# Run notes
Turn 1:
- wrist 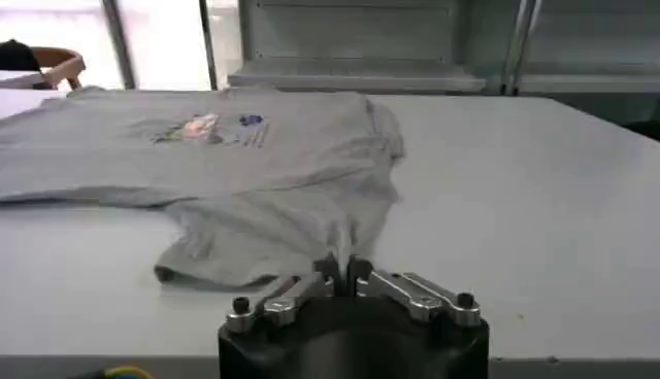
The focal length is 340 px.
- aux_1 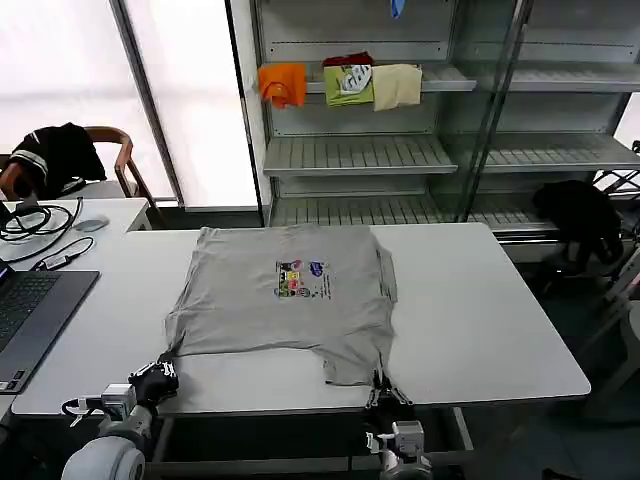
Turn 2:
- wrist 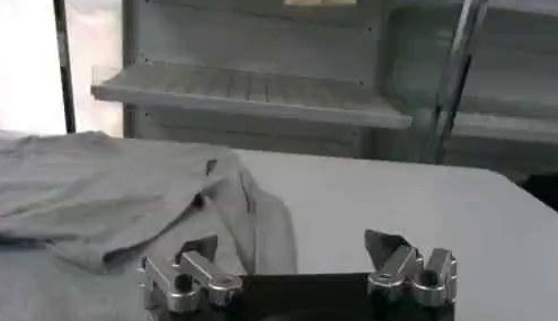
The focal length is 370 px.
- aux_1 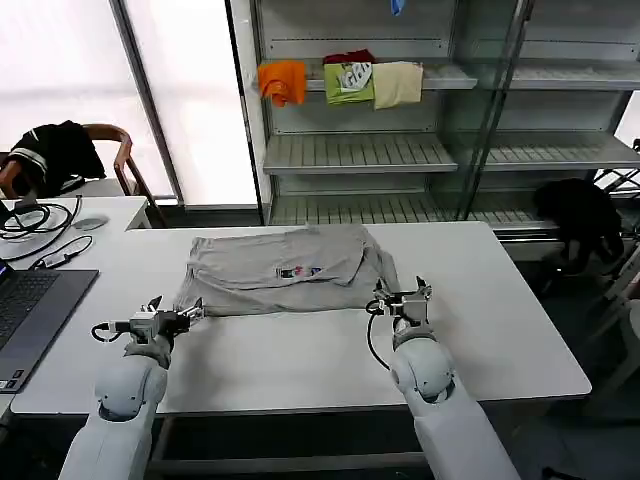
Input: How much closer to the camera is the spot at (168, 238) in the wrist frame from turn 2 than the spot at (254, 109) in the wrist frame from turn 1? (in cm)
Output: 25
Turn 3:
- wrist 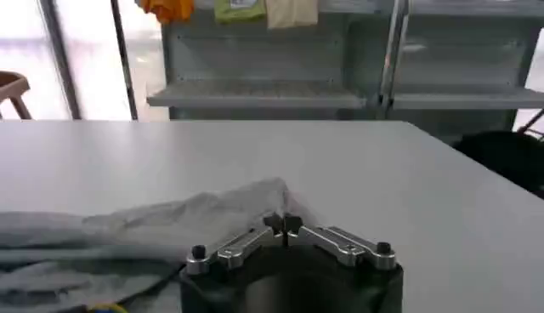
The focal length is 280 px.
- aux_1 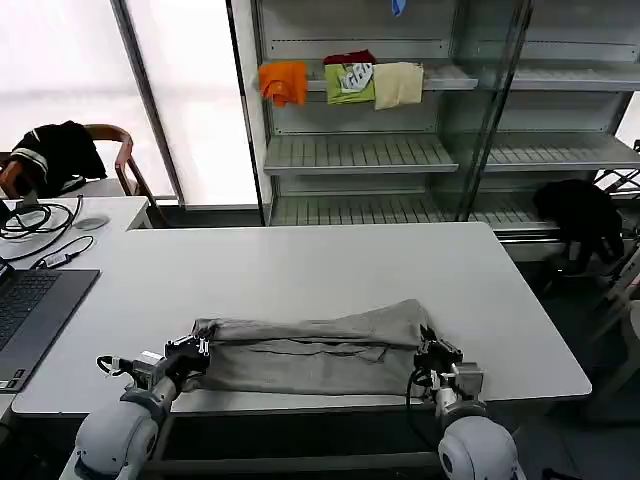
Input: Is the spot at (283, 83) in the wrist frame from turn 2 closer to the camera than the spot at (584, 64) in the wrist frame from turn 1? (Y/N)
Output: Y
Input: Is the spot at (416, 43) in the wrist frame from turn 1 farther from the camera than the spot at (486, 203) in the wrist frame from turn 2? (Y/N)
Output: Y
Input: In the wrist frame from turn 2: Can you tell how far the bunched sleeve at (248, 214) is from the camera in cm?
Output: 36
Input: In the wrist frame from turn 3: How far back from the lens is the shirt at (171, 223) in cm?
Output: 28
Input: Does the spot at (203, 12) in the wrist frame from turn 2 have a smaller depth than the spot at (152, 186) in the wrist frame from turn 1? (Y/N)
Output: N
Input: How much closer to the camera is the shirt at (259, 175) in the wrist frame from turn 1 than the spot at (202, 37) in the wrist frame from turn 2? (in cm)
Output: 100
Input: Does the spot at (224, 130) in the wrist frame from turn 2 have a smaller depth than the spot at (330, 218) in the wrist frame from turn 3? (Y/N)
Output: N
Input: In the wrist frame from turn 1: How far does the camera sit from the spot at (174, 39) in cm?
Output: 169
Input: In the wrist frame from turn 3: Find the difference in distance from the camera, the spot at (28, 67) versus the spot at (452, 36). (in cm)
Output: 25
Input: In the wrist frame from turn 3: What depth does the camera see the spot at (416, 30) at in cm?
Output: 141
